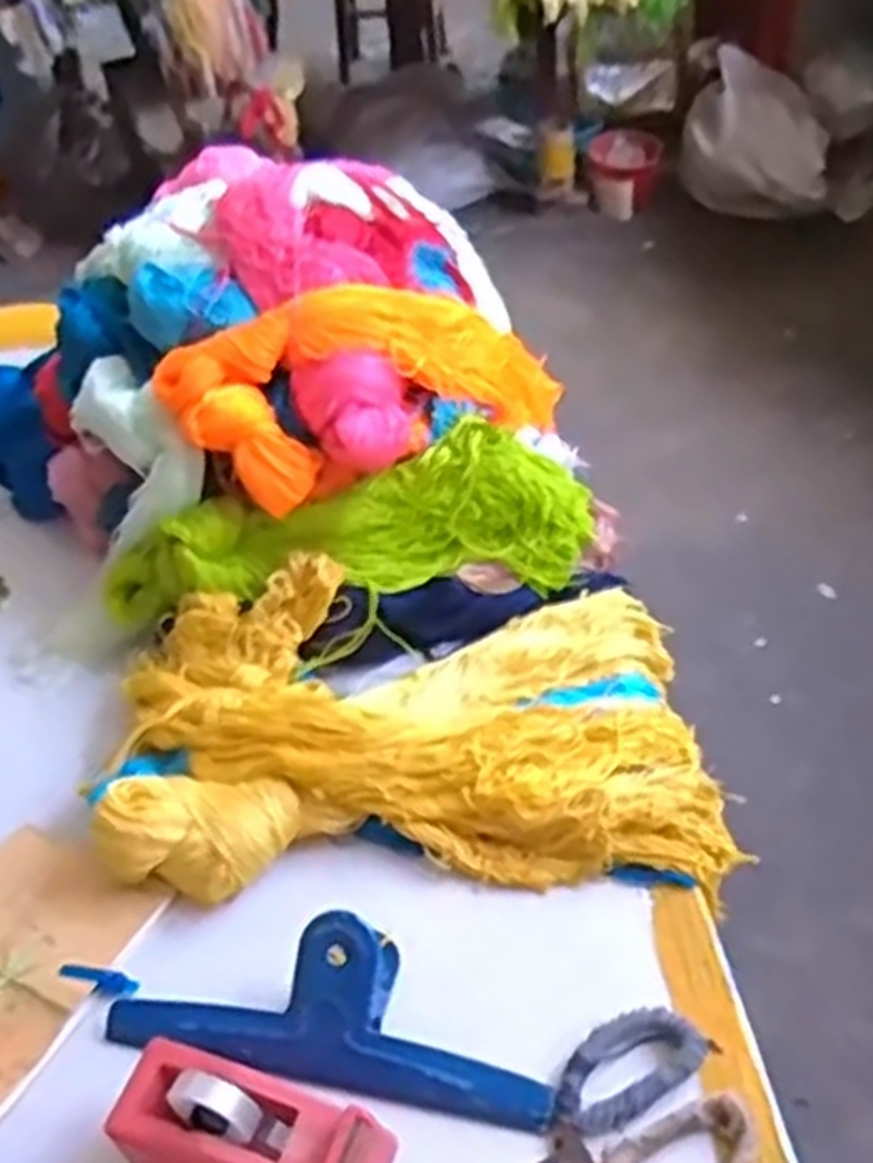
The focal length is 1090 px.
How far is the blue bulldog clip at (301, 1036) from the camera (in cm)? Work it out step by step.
Opposite edges: (111, 1004), (553, 1097)
Actual size ≈ 28.9 cm
Size in the image = √((553 - 111)² + (1097 - 1004)²) = 452 px
Distance from the camera = focal length · actual size / size in the image = 1090 · 28.9 / 452 = 69.7 cm
